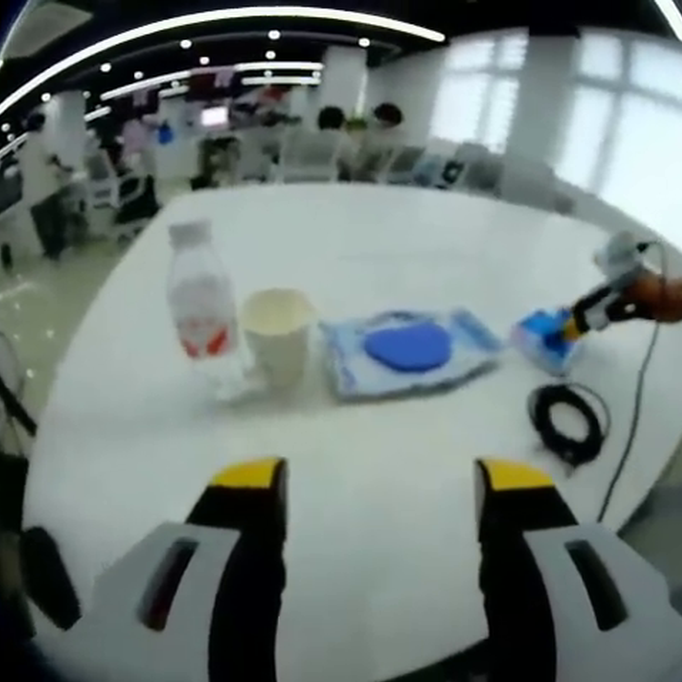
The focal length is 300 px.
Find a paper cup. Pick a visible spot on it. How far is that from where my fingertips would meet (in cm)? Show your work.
Where the fingertips would meet: pixel (373, 454), depth ≈ 12.4 cm
Paper cup: pixel (276, 320), depth ≈ 25.4 cm
Forward = object depth - fingertip depth = 25.4 - 12.4 = 13.0 cm
Right of the fingertips ≈ -8.8 cm
Down from the fingertips ≈ -6.5 cm
Straight-line distance = √(forward² + right² + down²) = √(13.0² + (-8.8)² + (-6.5)²) = 17.0 cm
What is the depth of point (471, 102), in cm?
285.5
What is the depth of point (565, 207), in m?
2.175
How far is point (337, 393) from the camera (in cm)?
29.8
